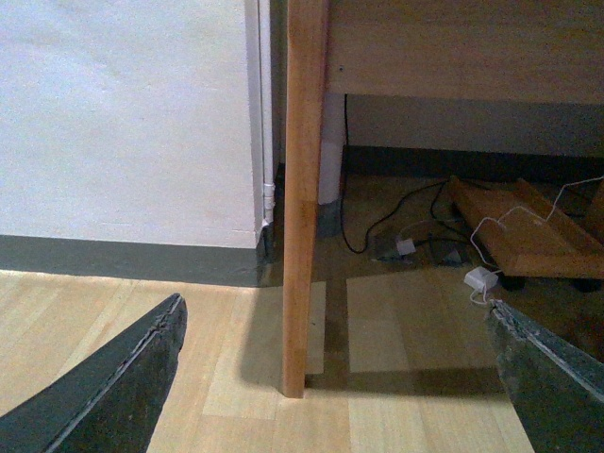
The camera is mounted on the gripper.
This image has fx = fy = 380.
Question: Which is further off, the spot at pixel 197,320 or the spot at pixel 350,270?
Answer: The spot at pixel 350,270

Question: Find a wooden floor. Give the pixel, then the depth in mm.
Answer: 406,378, 717 mm

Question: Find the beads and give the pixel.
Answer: Not in view

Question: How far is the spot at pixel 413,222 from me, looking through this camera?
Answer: 1259 mm

